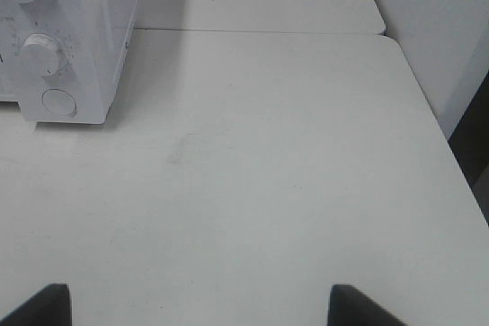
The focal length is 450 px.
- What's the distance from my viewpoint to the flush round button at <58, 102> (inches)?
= 19.6
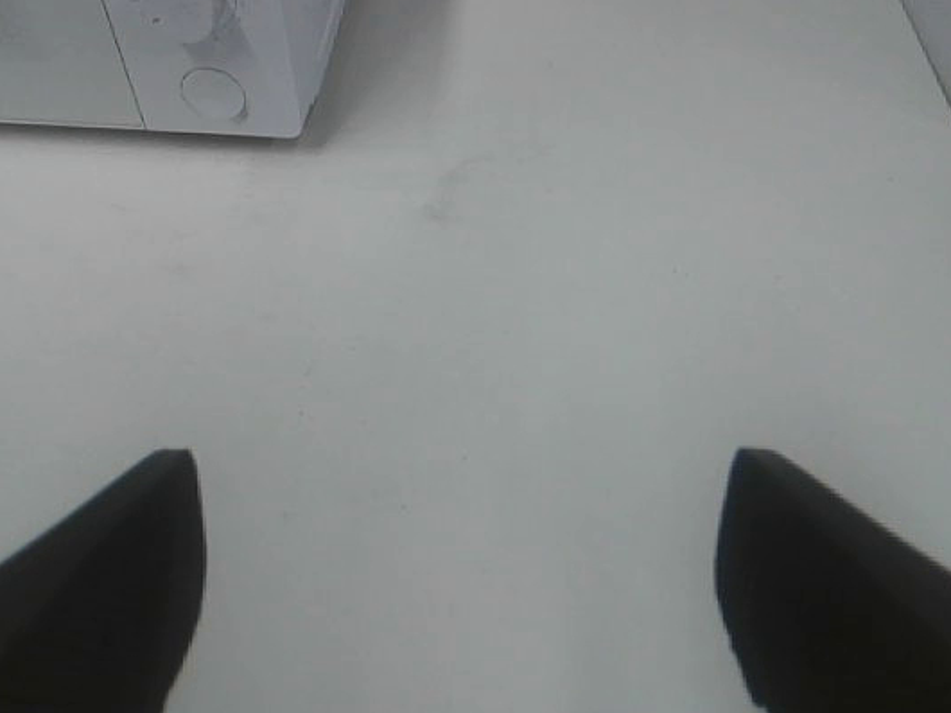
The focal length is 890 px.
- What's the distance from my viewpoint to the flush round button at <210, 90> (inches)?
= 19.8
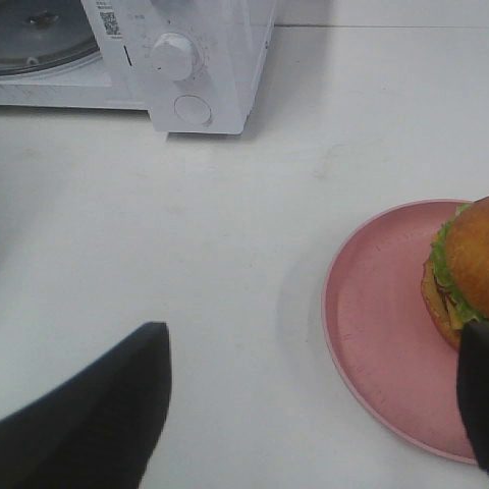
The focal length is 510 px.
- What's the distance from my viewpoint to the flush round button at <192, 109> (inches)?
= 19.8
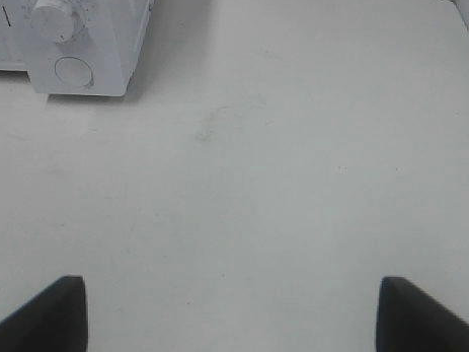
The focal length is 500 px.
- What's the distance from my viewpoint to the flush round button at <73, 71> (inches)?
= 19.6
